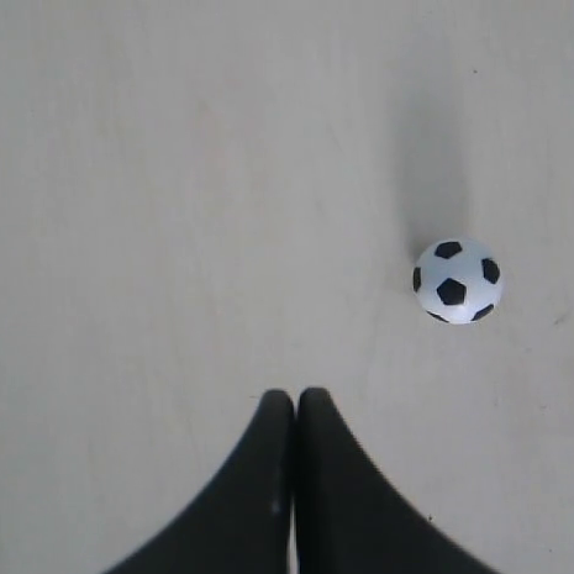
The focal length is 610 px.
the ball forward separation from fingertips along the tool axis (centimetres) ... 12
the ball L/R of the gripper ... right
